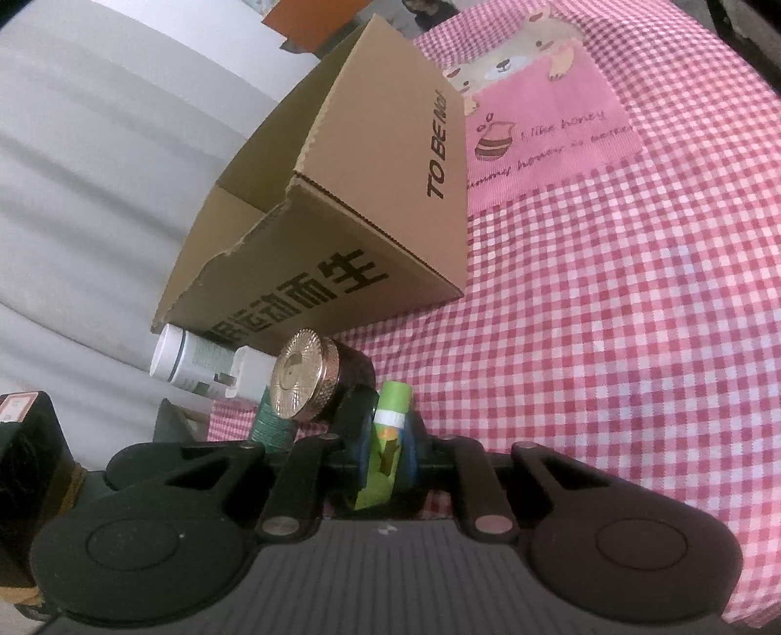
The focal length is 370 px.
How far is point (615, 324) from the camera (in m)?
0.128
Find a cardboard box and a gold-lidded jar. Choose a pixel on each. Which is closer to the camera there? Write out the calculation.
Cardboard box: pixel (335, 223), depth ≈ 14.5 cm
Gold-lidded jar: pixel (313, 371), depth ≈ 19.4 cm
Compare the depths: 14.5 < 19.4
Answer: cardboard box
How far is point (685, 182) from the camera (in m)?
0.115
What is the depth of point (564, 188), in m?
0.167
